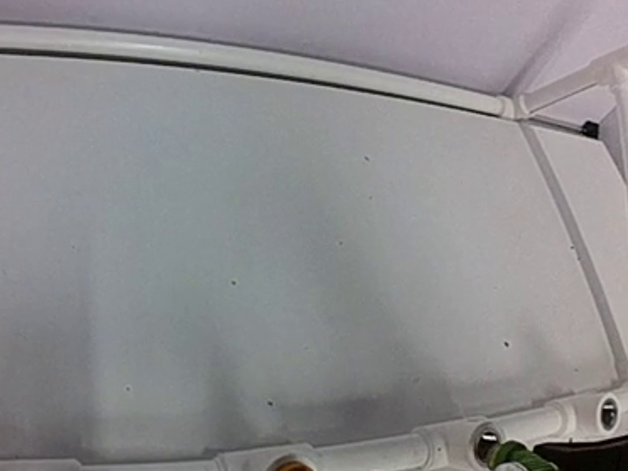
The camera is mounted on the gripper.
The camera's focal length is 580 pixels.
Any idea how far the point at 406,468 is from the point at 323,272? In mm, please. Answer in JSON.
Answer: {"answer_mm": 173}
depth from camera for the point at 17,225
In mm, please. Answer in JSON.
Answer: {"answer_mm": 389}
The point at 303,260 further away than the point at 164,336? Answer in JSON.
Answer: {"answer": true}
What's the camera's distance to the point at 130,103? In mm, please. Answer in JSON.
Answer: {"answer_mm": 495}
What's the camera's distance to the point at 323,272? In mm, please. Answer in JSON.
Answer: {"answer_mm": 476}
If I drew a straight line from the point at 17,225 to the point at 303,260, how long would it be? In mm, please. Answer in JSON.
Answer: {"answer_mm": 229}
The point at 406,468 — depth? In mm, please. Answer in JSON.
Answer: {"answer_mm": 385}
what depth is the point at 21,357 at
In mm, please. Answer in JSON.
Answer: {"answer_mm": 340}
